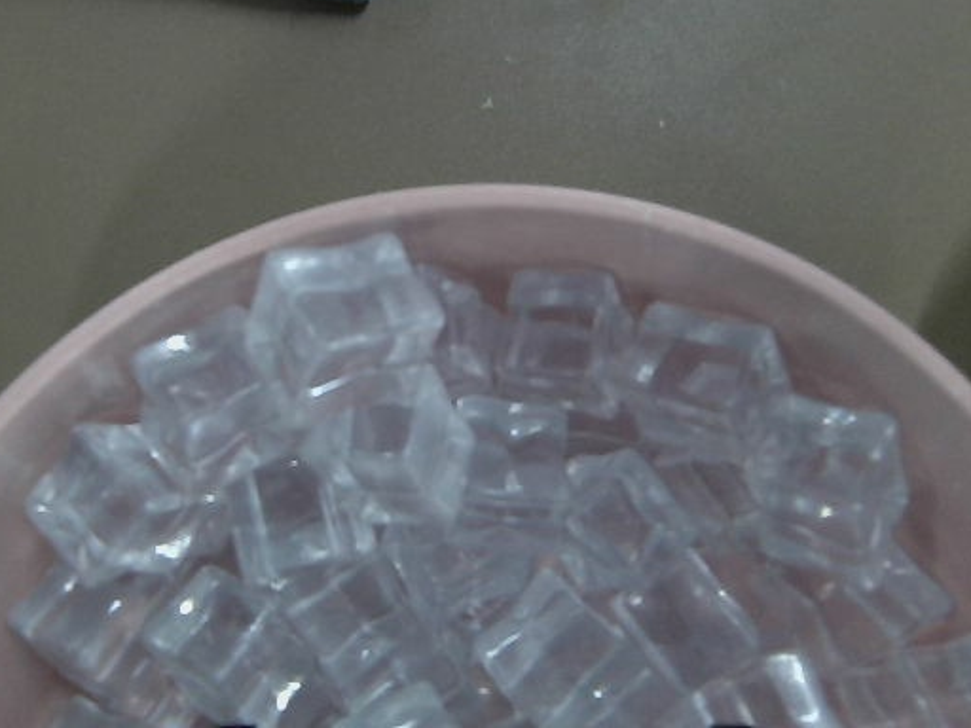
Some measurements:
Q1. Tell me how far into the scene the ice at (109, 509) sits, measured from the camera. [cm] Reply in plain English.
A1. The camera is separated from the ice at (109, 509) by 15.6 cm.

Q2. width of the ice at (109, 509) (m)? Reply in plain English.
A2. The real width of the ice at (109, 509) is roughly 0.028 m.

